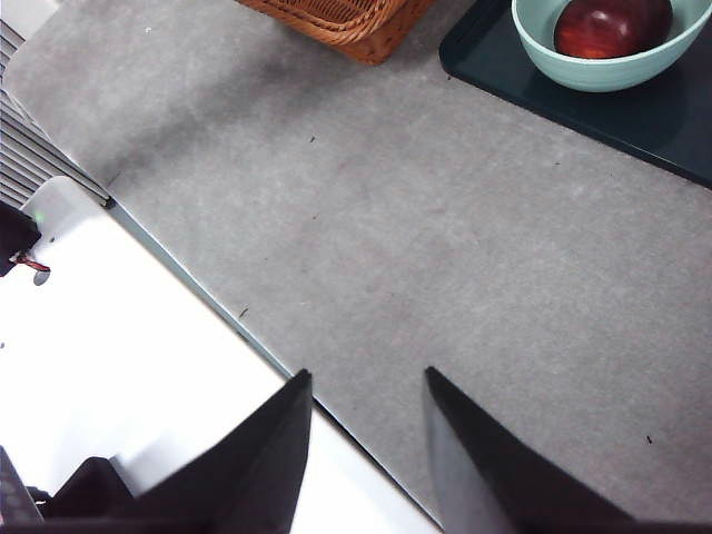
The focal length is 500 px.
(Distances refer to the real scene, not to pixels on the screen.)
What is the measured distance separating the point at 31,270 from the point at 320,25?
1.137 ft

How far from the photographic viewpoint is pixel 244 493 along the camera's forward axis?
0.074m

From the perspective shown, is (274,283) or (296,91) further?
(296,91)

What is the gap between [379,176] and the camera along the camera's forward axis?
0.385 metres

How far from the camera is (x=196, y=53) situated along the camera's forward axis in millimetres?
523

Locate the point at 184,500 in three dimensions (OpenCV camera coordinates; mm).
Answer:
(-25, 33, 71)

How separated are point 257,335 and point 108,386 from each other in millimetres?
129

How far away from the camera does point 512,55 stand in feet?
1.271

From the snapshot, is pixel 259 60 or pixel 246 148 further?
pixel 259 60

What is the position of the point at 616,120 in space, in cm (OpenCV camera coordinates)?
(16.8, -9.7, 33.7)

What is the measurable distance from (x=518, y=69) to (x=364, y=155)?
132mm

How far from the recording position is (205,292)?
1.310ft

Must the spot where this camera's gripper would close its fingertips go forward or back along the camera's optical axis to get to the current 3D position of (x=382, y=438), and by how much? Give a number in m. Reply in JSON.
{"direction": "forward", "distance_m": 0.185}

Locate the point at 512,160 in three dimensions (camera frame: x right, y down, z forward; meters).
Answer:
(0.104, -0.074, 0.354)

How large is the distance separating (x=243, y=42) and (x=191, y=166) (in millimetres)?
144

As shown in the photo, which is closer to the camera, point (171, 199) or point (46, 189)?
point (171, 199)

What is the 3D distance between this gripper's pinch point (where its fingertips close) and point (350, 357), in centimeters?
21.5

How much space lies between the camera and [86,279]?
17.48 inches

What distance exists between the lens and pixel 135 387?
15.01 inches

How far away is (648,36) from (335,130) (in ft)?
0.751

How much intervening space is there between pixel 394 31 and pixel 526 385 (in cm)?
29.4

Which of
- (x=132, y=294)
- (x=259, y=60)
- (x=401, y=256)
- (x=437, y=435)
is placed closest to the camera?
(x=437, y=435)

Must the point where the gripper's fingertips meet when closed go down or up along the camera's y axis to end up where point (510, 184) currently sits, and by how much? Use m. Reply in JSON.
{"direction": "up", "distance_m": 0.086}

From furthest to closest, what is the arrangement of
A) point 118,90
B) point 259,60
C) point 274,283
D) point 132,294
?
point 118,90, point 259,60, point 132,294, point 274,283

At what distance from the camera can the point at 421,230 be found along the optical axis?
1.163ft

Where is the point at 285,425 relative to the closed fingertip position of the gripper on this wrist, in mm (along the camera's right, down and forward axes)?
(-16, 0, -30)

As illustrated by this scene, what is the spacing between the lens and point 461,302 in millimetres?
325
